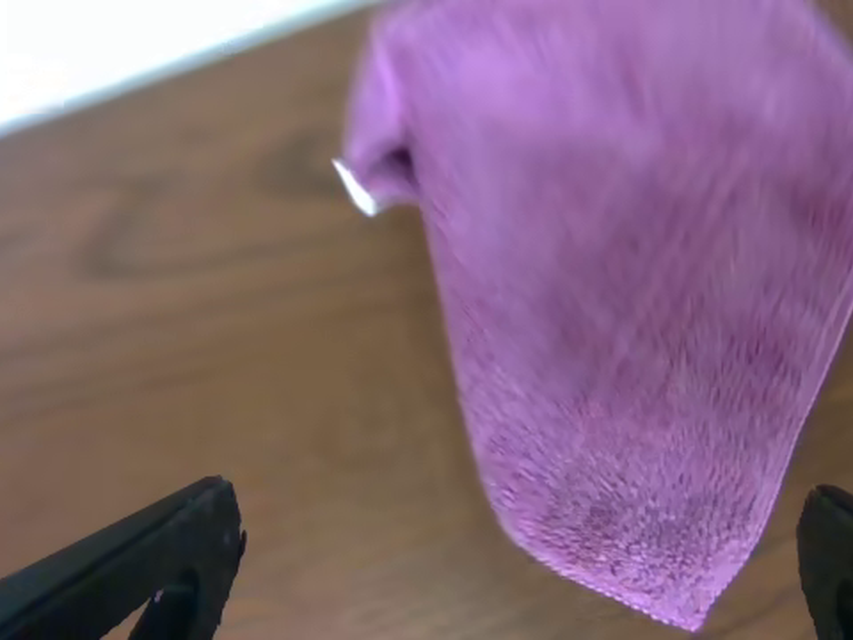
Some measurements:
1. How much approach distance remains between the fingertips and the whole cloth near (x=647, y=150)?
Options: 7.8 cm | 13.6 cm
13.6 cm
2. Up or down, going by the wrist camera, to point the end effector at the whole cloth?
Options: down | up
up
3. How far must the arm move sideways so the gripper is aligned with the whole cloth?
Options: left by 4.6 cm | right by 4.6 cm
right by 4.6 cm
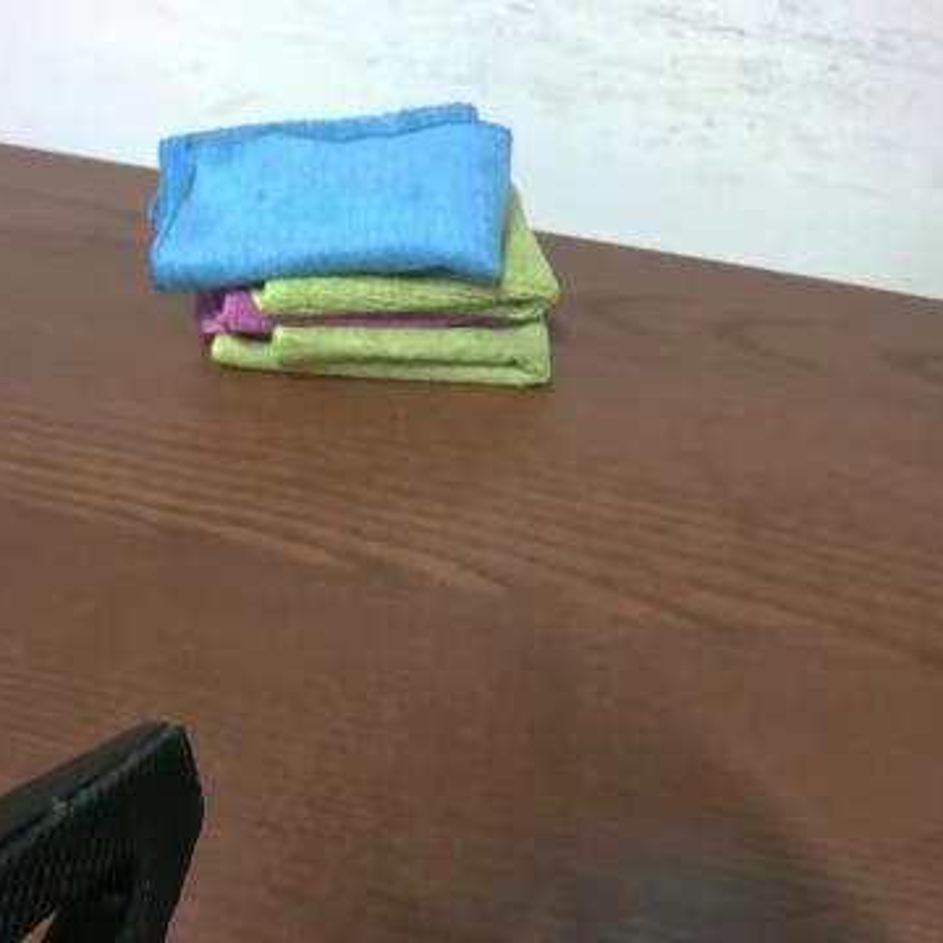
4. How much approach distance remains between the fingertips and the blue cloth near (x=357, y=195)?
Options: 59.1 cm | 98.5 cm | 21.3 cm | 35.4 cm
35.4 cm
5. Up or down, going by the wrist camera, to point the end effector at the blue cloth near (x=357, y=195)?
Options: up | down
up
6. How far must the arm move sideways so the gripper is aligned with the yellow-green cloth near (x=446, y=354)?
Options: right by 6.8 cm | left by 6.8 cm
left by 6.8 cm
